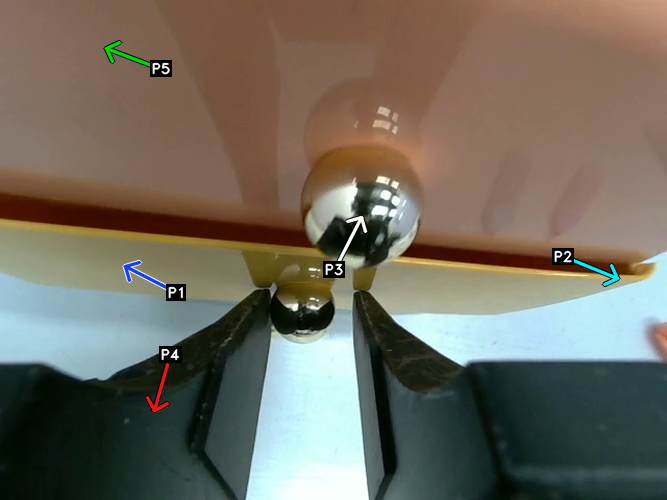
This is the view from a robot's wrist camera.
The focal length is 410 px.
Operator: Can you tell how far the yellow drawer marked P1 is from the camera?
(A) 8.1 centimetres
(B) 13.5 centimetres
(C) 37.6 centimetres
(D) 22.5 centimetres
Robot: B
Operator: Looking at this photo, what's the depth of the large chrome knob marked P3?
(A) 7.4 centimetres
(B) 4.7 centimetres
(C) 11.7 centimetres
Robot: A
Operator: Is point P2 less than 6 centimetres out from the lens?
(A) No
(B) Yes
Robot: A
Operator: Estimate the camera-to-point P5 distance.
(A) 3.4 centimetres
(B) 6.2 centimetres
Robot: B
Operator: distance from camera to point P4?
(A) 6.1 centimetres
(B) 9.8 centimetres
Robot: A
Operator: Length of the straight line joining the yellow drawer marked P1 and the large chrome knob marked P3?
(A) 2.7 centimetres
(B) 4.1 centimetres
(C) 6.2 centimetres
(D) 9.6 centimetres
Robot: D
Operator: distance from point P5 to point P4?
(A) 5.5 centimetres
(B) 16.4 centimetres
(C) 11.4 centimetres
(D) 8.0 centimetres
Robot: A
